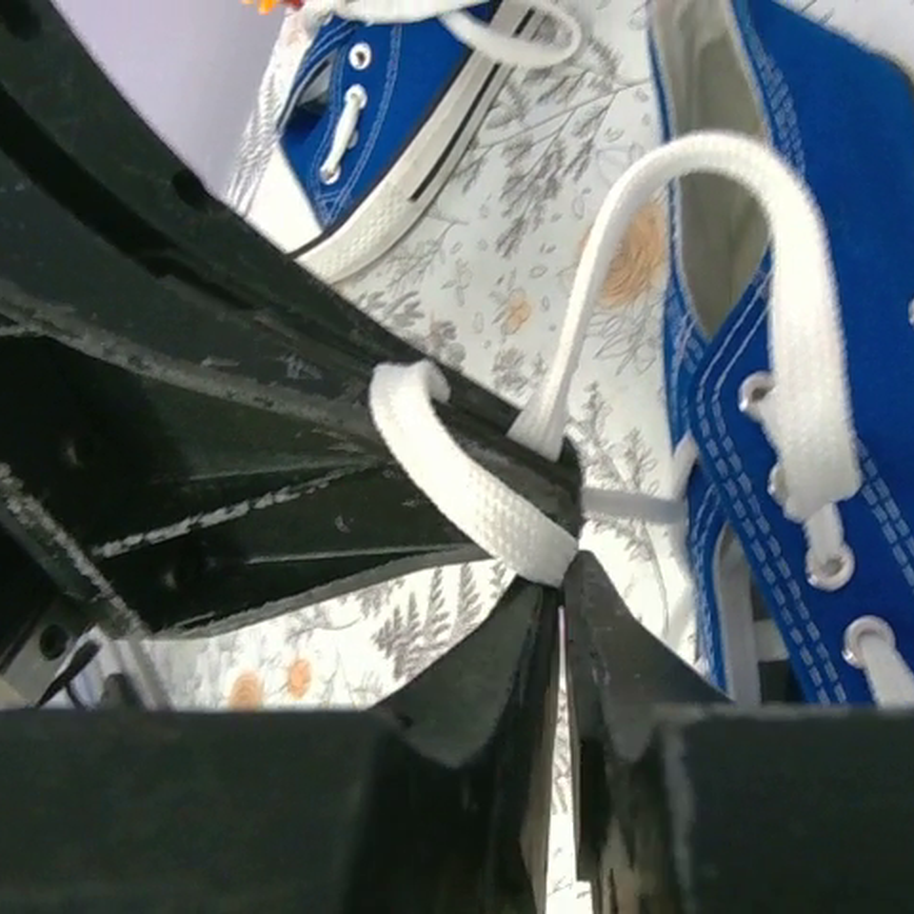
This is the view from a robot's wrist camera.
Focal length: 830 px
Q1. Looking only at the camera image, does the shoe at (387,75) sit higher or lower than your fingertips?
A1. higher

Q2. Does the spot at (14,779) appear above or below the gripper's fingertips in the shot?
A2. below

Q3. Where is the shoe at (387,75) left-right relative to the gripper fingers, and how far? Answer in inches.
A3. 2.9 inches to the left

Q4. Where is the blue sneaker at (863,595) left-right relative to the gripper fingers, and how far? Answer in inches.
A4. 2.2 inches to the right

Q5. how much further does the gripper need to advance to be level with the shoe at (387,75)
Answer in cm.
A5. 26.6 centimeters

